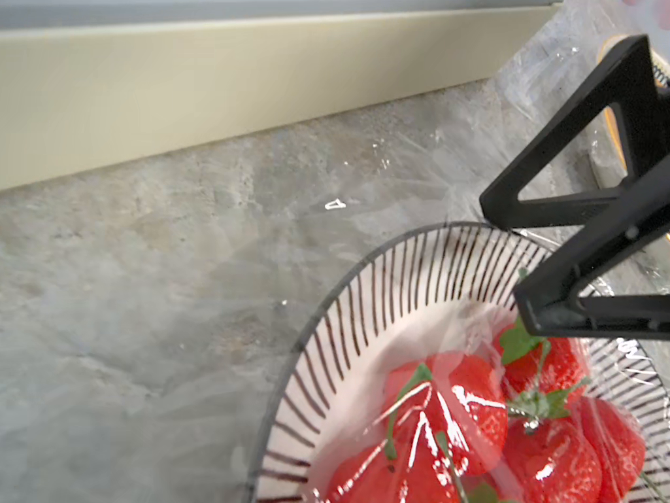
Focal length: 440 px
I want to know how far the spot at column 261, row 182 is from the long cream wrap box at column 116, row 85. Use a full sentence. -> The long cream wrap box at column 116, row 85 lies at a distance from the spot at column 261, row 182 of about 6.2cm.
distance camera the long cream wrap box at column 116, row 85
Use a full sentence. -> The range from the camera to the long cream wrap box at column 116, row 85 is 12.4cm.
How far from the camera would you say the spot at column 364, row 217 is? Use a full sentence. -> Relative to the camera, the spot at column 364, row 217 sits at a depth of 19.4cm.
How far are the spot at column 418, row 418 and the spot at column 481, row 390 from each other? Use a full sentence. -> The actual distance between the spot at column 418, row 418 and the spot at column 481, row 390 is close to 2.7cm.
